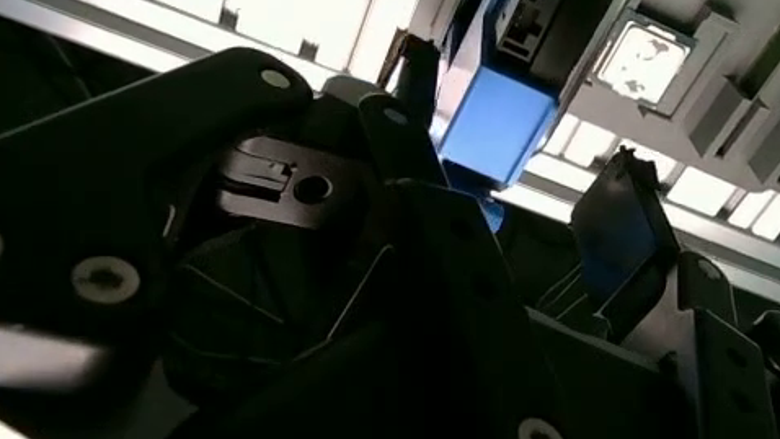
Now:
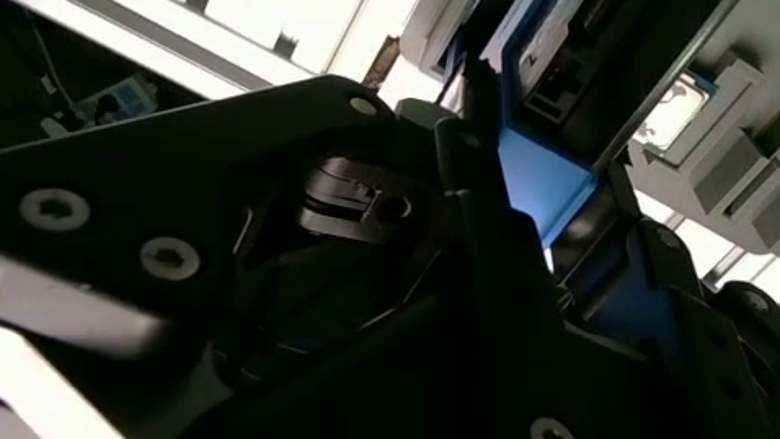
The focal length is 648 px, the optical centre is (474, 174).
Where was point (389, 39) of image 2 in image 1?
[398, 31]
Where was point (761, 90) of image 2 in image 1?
[737, 39]
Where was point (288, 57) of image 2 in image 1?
[312, 60]
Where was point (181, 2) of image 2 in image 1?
[215, 23]
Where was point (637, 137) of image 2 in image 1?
[627, 92]
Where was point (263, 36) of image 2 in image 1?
[288, 44]
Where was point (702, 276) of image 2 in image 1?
[710, 218]
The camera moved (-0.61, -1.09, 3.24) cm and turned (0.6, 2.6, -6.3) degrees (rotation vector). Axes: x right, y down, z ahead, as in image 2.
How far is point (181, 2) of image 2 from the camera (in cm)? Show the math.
Match in image 1: (215, 23)
Lens distortion: small
With the camera's turn undone = (215, 23) rotated by (-0.6, -2.6, 6.3) degrees = (199, -2)
Disparity in x = 199 − 181 = 18 px
Pixels from centre = 199 − 474 = -275 px
Depth = (focal length × move right − pixels from centre × move ahead) / disparity = (648 × (-0.61) − (-275) × 3.24) / 18 = (-395.28 − (-891)) / 18 = 495.72 / 18 = 27.5 cm
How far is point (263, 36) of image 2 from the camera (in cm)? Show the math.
Match in image 1: (288, 44)
Lens distortion: small
With the camera's turn undone = (288, 44) rotated by (-0.6, -2.6, 6.3) degrees = (272, 28)
Disparity in x = 272 − 263 = 9 px, too small to triangulate
Estimated depth ≈ 27.6 cm
